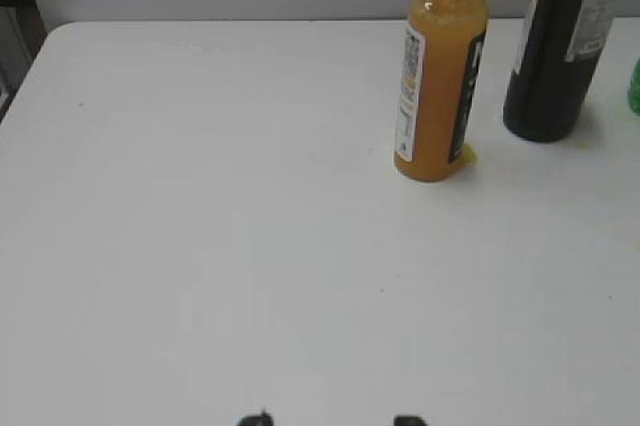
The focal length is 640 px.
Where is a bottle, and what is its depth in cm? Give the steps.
Position in the image: (445, 29)
Opposite edges: (402, 82), (471, 93)
Size in pixels = √((471 − 402)² + (93 − 82)²) = 70 px
True size ≈ 4.4 cm
Depth = focal length × true size ÷ size in pixels = 640 × 4.4 ÷ 70 = 40.2 cm
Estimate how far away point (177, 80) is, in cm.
52.9
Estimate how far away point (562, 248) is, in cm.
40.9
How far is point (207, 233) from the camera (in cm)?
41.6
